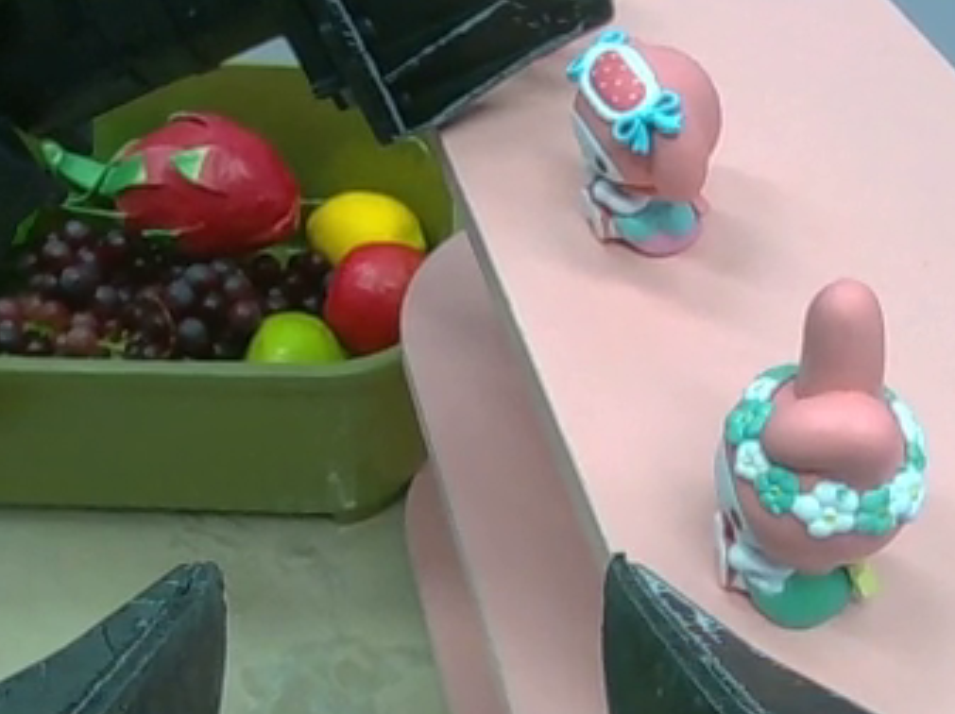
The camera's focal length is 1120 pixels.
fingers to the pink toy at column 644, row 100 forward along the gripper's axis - 6.9 in
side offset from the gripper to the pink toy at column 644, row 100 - right: 2.4 in
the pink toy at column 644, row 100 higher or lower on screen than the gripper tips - higher
